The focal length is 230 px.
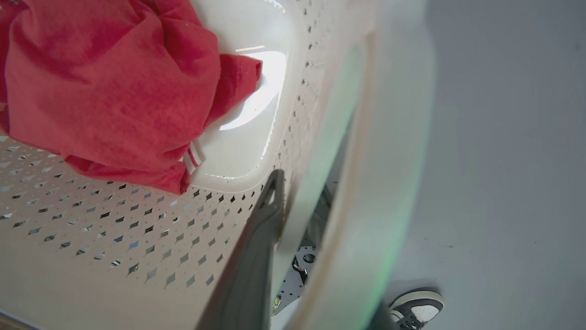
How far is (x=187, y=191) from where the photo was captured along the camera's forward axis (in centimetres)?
25.7

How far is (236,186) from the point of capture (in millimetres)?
259

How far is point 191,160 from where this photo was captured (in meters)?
0.257
